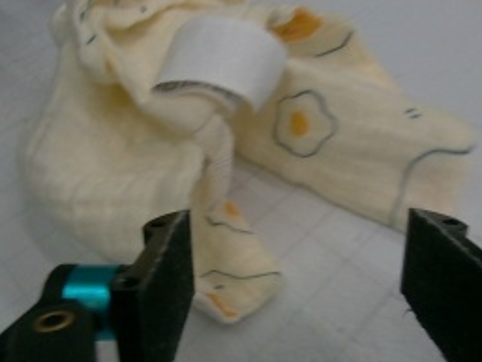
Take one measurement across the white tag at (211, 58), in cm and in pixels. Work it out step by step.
Actual span ≈ 4.2 cm
Edges: (169, 49), (280, 74)
Apparent span = √((280 - 169)² + (74 - 49)²) = 114 px
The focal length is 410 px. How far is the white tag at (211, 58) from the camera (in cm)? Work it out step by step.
Distance = focal length · actual span / apparent span = 410 · 4.2 / 114 = 15.1 cm
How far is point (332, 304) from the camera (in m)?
0.149
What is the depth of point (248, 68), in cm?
14.2
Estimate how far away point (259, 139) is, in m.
0.182
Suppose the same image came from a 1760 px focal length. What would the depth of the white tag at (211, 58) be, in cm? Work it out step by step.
Distance = focal length · actual span / apparent span = 1760 · 4.2 / 114 = 64.8 cm
